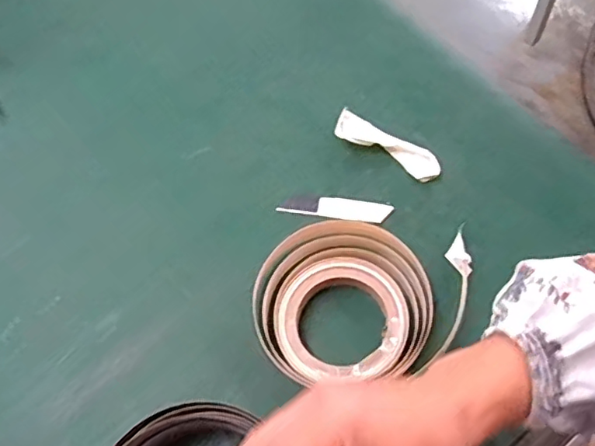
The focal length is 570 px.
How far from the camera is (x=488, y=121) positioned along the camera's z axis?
0.569m

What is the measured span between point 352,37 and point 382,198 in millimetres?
196

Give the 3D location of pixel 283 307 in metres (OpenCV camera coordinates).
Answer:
(-0.010, 0.070, 0.481)

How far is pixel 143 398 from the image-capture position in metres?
0.484

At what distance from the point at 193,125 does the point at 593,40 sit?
187.1 cm

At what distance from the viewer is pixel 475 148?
55.1 cm

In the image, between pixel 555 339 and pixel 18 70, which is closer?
pixel 555 339

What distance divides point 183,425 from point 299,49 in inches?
15.64

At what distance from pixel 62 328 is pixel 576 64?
1.811 metres

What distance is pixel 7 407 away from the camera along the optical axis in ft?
1.591

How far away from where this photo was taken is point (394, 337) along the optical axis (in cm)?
46.0

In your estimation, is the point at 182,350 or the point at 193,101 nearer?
the point at 182,350

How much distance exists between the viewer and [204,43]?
643 mm

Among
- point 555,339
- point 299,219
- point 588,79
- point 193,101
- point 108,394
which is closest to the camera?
point 555,339

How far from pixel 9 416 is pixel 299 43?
0.446m

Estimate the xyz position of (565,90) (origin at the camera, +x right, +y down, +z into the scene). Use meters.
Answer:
(0.862, -0.426, 1.772)

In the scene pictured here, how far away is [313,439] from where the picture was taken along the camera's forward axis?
0.281 metres

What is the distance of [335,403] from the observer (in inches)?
11.10

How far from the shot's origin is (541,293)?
0.323m

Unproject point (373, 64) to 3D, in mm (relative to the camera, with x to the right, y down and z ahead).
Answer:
(81, -169, 599)

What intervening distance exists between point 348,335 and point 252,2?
0.402 m

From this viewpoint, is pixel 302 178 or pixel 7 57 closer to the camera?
pixel 302 178

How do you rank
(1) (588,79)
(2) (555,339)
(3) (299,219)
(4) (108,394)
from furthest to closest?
(1) (588,79)
(3) (299,219)
(4) (108,394)
(2) (555,339)
